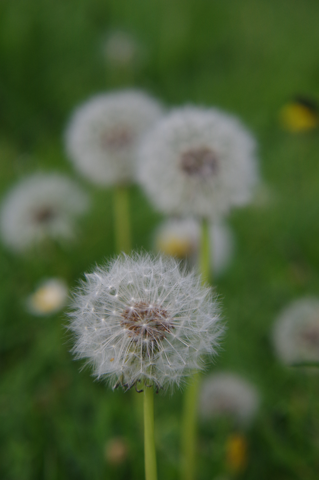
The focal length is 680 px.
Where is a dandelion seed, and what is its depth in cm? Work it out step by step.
Location: (146, 322)
Edges: (71, 318), (222, 328)
Apparent size = √((222 − 71)² + (328 − 318)²) = 151 px
Physical size ≈ 4.3 cm
Depth = focal length × physical size / apparent size = 680 × 4.3 / 151 = 19.4 cm
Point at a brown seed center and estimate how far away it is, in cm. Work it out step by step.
Location: (146, 322)
Edges: (122, 316), (173, 328)
Apparent size = √((173 − 122)² + (328 − 316)²) = 52 px
Physical size ≈ 1.5 cm
Depth = focal length × physical size / apparent size = 680 × 1.5 / 52 = 19.6 cm
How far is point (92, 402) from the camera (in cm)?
28.4
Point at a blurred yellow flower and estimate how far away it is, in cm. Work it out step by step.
Location: (48, 297)
Edges: (29, 311), (65, 284)
Apparent size = √((65 − 29)² + (311 − 284)²) = 45 px
Physical size ≈ 1.9 cm
Depth = focal length × physical size / apparent size = 680 × 1.9 / 45 = 28.7 cm
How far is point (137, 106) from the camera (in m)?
0.322
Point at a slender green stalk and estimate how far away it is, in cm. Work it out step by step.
Location: (122, 219)
Edges: (120, 186), (122, 251)
Apparent size = √((122 − 120)² + (251 − 186)²) = 65 px
Physical size ≈ 3.0 cm
Depth = focal length × physical size / apparent size = 680 × 3.0 / 65 = 31.4 cm
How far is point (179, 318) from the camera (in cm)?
19.5
